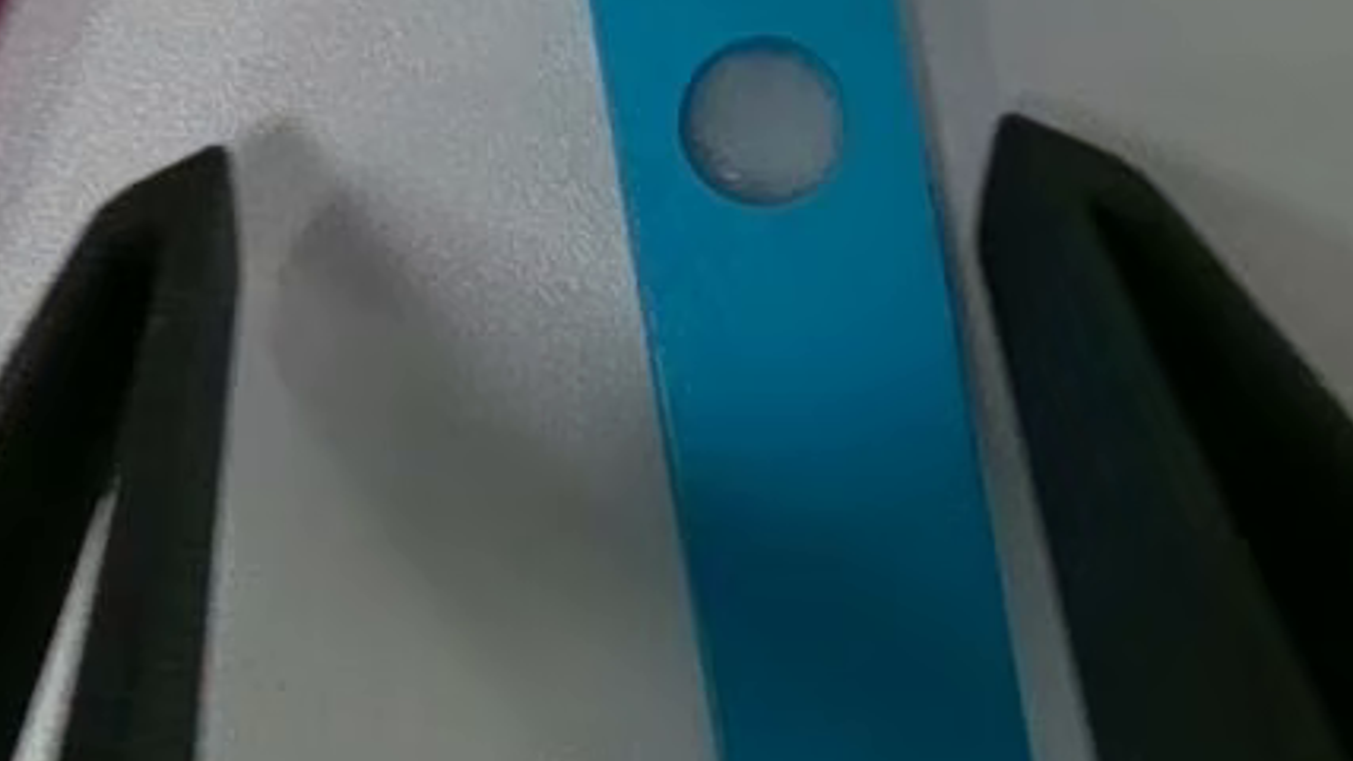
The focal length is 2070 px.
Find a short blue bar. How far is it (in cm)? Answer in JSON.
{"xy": [822, 550], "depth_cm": 12.3}
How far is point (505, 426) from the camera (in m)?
0.13
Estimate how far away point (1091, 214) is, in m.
0.12
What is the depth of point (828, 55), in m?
0.12
